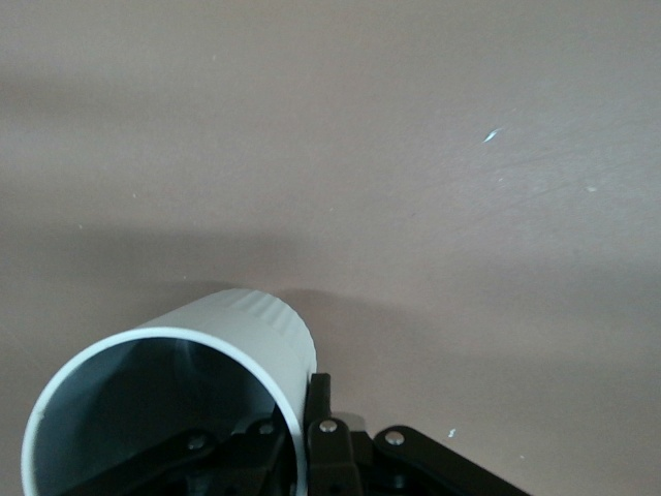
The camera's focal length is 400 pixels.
1. What distance is the spot at 573,335 from the camera at?
Approximately 241 millimeters.
2. Calculate the distance from the spot at 566,419 to the cup at 223,330.
Approximately 228 millimeters.
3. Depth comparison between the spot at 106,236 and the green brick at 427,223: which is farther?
The camera can't see the green brick from here.
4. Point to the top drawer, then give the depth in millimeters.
No top drawer in view, so I can't say.
